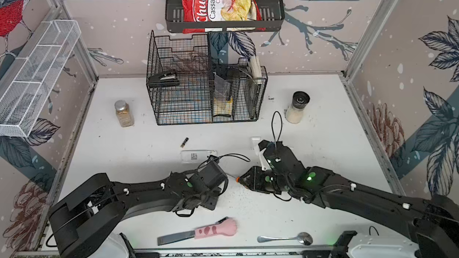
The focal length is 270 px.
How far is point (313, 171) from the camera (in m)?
0.636
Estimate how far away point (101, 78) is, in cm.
125.4
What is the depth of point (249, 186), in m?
0.762
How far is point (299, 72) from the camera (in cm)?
127.8
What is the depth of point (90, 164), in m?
0.953
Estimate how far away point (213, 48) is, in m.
1.175
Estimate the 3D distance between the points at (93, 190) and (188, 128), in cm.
61.4
